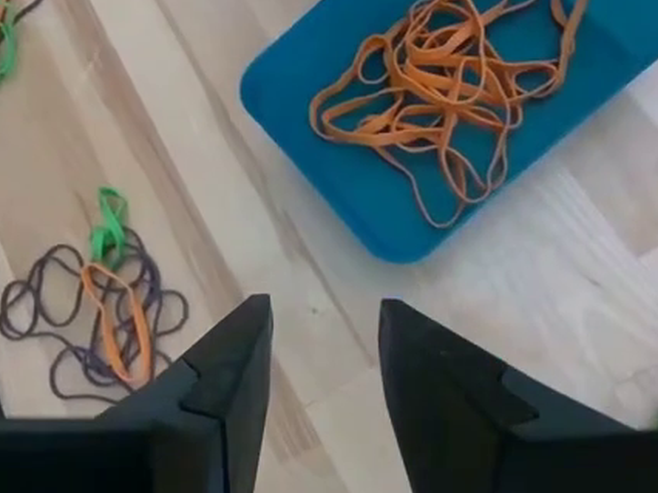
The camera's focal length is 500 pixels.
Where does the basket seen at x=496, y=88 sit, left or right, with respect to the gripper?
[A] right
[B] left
[A] right
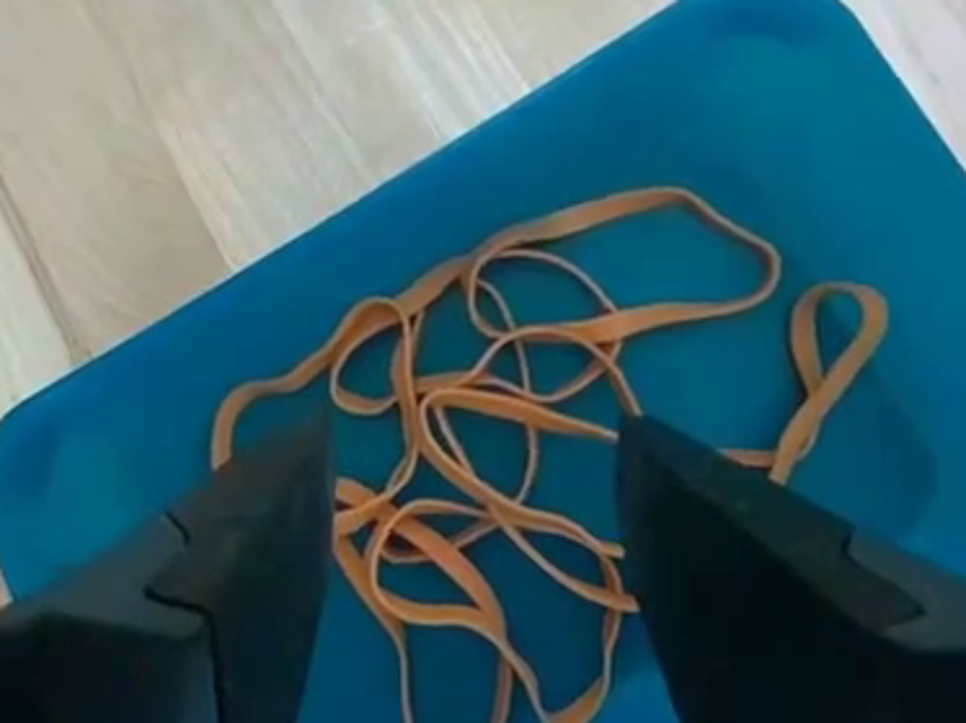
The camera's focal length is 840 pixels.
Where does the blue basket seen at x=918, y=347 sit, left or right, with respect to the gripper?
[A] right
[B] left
[A] right
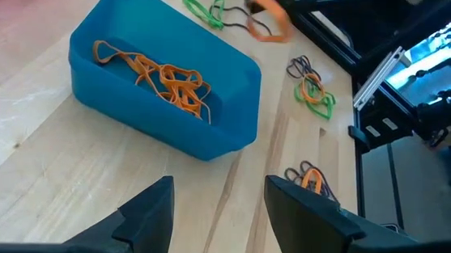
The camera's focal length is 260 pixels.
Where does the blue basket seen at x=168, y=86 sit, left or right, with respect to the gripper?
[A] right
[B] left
[B] left
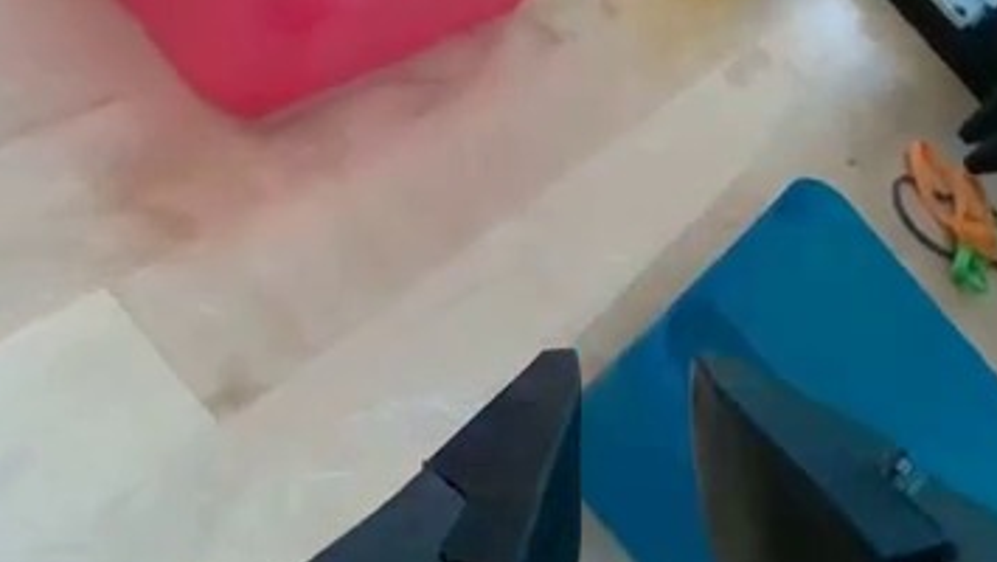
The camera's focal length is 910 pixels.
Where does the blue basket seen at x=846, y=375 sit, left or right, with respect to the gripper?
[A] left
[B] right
[B] right
